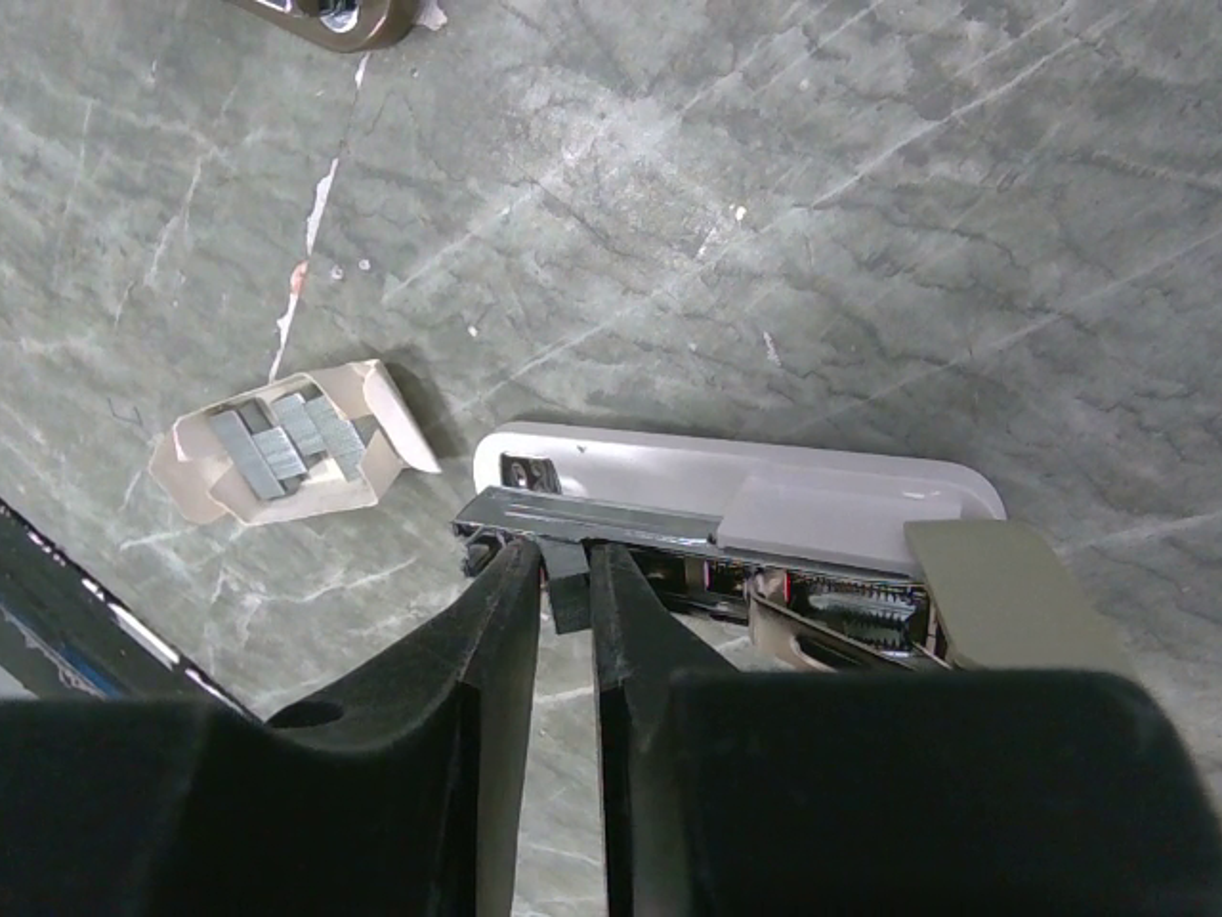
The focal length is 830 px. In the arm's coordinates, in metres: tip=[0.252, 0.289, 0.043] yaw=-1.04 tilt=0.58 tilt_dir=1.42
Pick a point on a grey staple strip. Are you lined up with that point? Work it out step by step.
Grey staple strip: pixel (566, 597)
Spot straight below the gripper: (610, 510)
Offset right in the picture ~ 0.000 m
Offset up in the picture ~ -0.007 m
Picture right, in the arm's axes = (cos(yaw), sin(yaw)) = (cos(-1.04), sin(-1.04)) = (0.506, -0.862)
Picture up, in the arm's axes = (-sin(yaw), cos(yaw)) = (0.862, 0.506)
Move = offset right * picture right + offset up * picture up = 0.000 * (0.506, -0.862) + (-0.007) * (0.862, 0.506) = (-0.006, -0.004) m
Target = tip + move = (0.252, 0.289) + (-0.006, -0.004) = (0.246, 0.285) m
Distance to move = sqrt((-0.006)**2 + (-0.004)**2) = 0.007 m
Lined up (within 0.02 m)? 0.007 < 0.02, so yes
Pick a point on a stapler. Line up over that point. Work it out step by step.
Stapler: pixel (739, 505)
Spot straight below the gripper: (610, 510)
Offset right in the picture ~ 0.026 m
Offset up in the picture ~ 0.011 m
Picture right, in the arm's axes = (cos(yaw), sin(yaw)) = (cos(-1.04), sin(-1.04)) = (0.506, -0.862)
Picture up, in the arm's axes = (-sin(yaw), cos(yaw)) = (0.862, 0.506)
Move = offset right * picture right + offset up * picture up = 0.026 * (0.506, -0.862) + 0.011 * (0.862, 0.506) = (0.023, -0.017) m
Target = tip + move = (0.252, 0.289) + (0.023, -0.017) = (0.275, 0.272) m
Distance to move = sqrt(0.023**2 + (-0.017)**2) = 0.029 m
Already lined up (within 0.02 m)? 0.029 >= 0.02, so no
